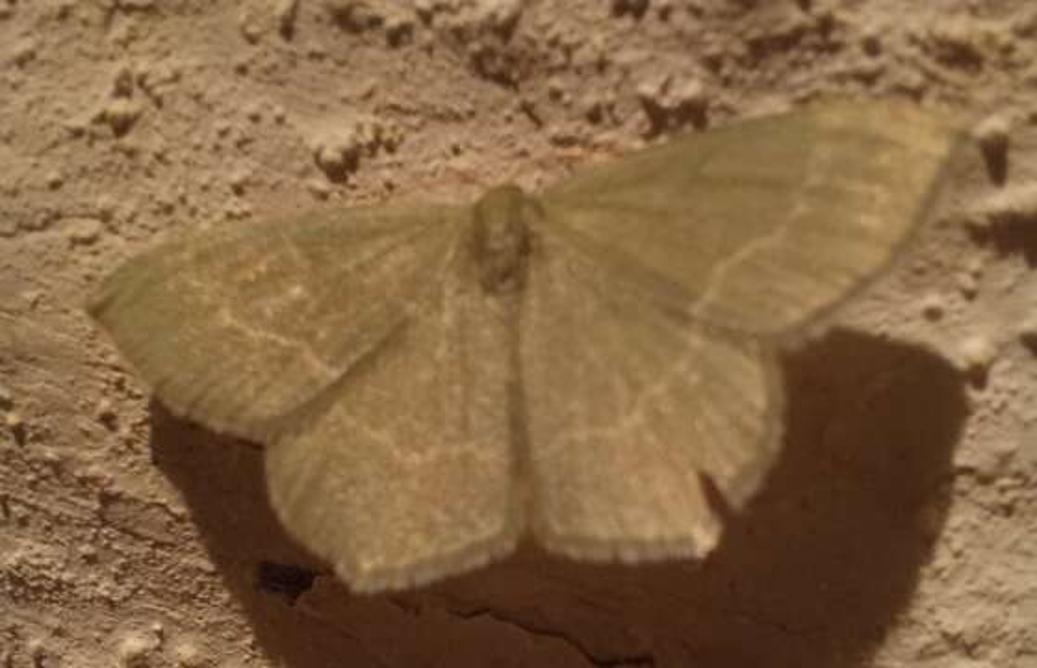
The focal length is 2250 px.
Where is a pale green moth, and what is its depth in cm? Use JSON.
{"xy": [535, 340], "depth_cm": 7.1}
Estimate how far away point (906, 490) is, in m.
0.075
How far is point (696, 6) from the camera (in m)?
0.071
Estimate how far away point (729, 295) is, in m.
0.067
